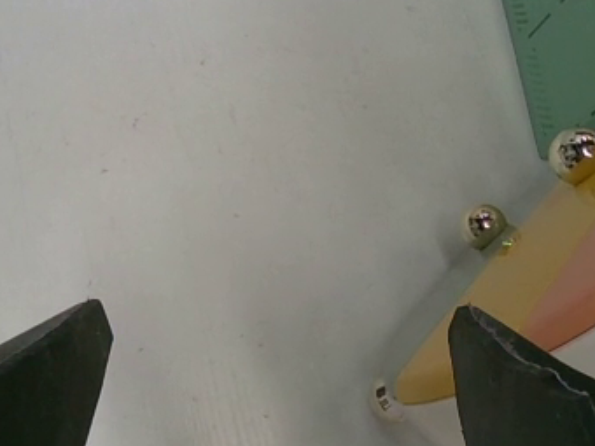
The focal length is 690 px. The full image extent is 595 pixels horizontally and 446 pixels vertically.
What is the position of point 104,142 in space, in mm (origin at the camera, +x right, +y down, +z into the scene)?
(-102, -42, 363)

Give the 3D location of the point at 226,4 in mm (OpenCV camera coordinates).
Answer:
(-43, -132, 419)

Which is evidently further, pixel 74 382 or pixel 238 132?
pixel 238 132

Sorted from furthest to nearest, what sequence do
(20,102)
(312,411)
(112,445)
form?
(20,102)
(312,411)
(112,445)

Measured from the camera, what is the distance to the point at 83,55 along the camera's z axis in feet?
1.247

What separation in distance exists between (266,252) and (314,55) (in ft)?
0.440

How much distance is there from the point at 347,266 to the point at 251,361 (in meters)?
0.075

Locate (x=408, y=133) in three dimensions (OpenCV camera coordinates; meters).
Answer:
(0.068, -0.054, 0.418)

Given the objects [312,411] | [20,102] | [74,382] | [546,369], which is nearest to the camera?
[546,369]

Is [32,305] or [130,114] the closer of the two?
[32,305]

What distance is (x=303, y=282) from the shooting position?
36.2cm

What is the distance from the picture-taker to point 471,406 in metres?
0.132

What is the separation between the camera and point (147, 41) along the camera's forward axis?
15.52 inches

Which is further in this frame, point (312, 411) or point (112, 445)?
point (312, 411)

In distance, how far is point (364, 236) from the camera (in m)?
0.382

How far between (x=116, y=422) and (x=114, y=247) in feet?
0.281

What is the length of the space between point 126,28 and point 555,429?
35.9cm

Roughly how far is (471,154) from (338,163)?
8.9cm

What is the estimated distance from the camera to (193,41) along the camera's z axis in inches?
15.84

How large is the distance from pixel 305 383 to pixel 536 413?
0.253 meters

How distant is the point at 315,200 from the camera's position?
38.3 centimetres

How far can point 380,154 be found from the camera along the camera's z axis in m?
0.407

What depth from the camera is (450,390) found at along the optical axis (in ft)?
0.688
